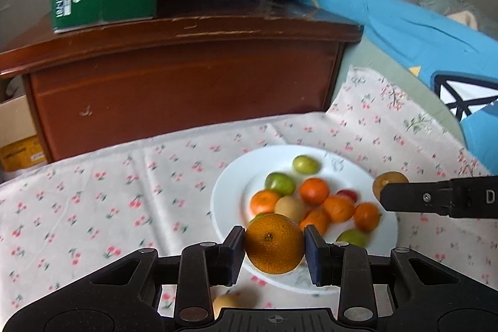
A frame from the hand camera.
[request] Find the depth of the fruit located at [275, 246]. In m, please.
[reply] 0.135 m
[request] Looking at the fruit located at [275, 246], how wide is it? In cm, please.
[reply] 3.0 cm
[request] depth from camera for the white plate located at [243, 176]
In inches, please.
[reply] 12.7 in
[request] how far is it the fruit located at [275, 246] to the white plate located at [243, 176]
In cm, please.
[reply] 19.2 cm
